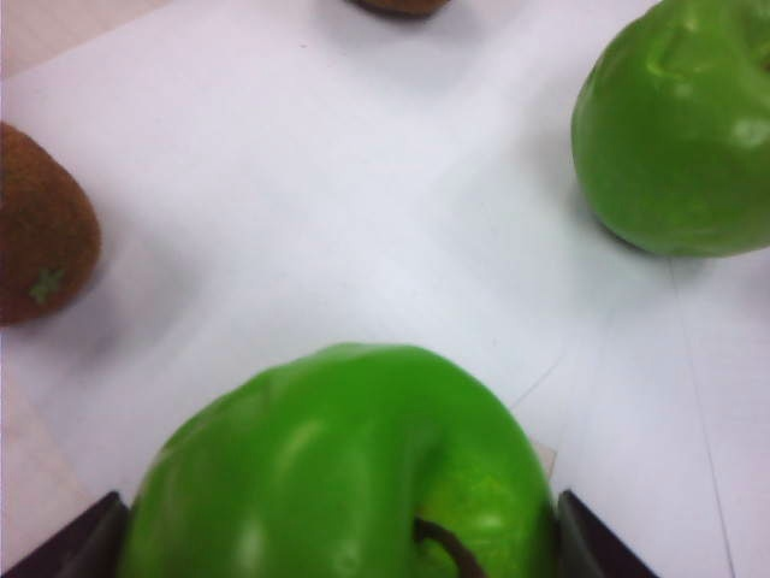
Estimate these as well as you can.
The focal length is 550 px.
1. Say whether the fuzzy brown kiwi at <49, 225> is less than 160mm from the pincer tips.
yep
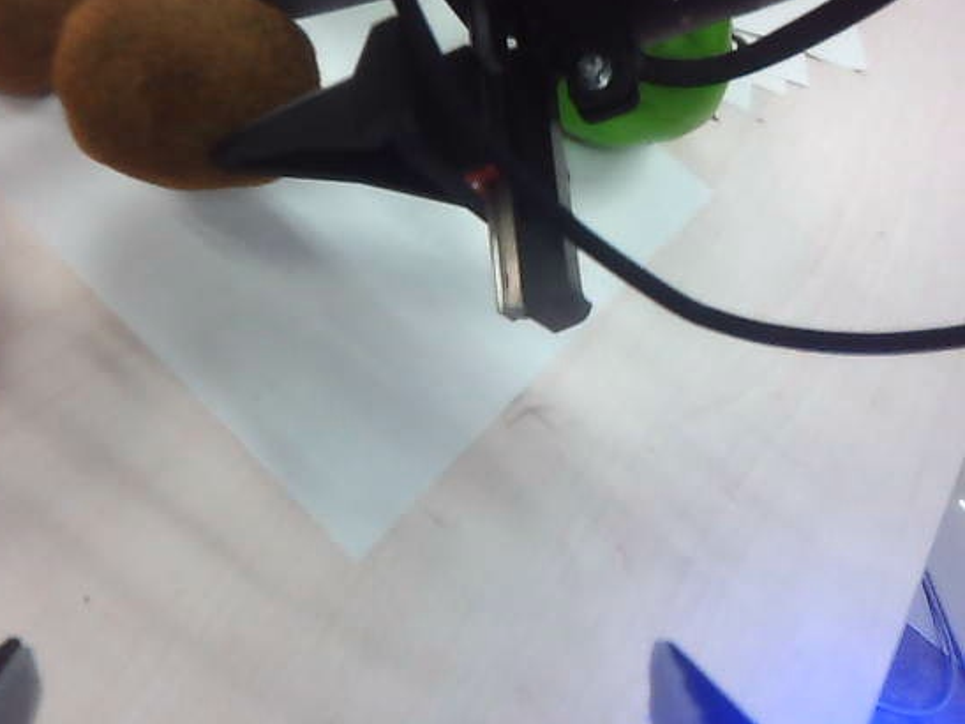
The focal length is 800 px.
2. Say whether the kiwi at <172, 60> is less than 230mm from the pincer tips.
yep
